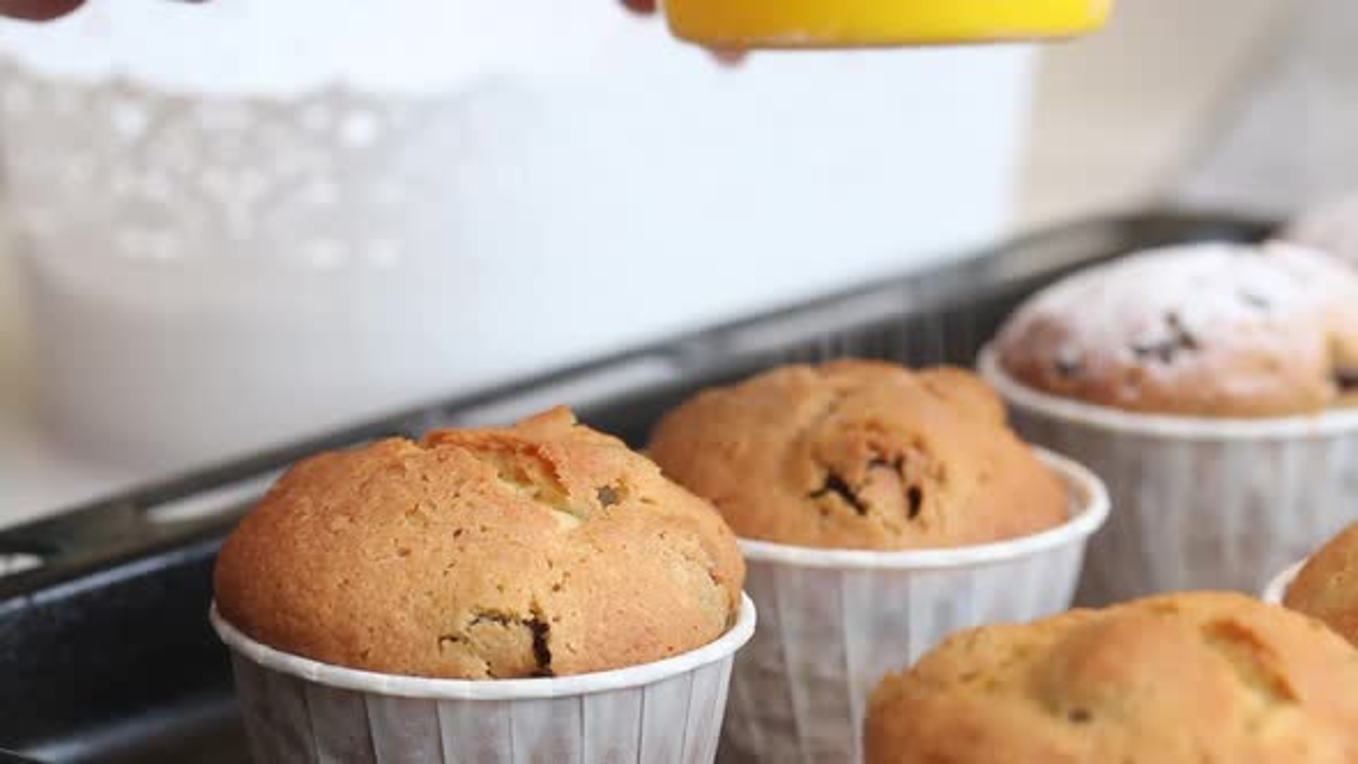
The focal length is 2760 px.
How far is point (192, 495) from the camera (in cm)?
41.3
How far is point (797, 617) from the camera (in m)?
0.404
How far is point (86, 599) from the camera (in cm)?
38.2
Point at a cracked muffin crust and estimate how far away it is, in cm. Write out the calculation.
Position in the image: (482, 558)
Edge pixels: (219, 558), (739, 558)
Apparent size = 739 - 219 = 520 px
True size ~ 6.7 cm
Distance from the camera = focal length * true size / apparent size = 2760 * 6.7 / 520 = 35.6 cm
